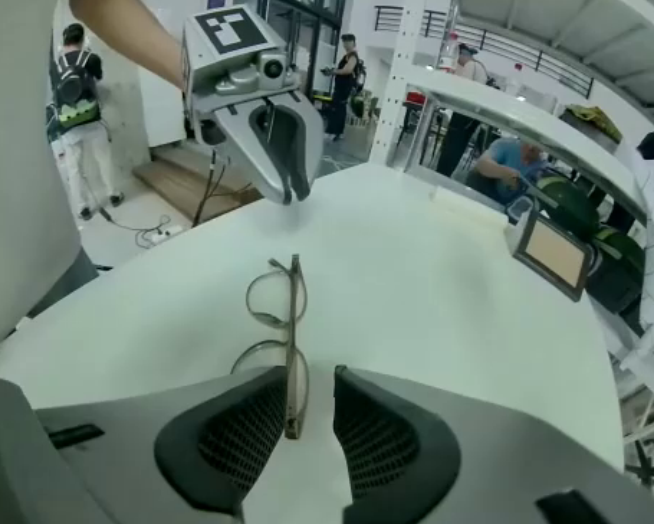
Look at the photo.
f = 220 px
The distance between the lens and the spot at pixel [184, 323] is 5.9 in.
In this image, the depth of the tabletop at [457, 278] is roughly 9.9 in.
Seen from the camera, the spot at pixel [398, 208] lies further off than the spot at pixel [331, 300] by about 6.6 in.
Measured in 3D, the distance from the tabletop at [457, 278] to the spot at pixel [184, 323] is 11.6 in.
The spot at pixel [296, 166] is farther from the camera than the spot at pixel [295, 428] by 2.1 in.
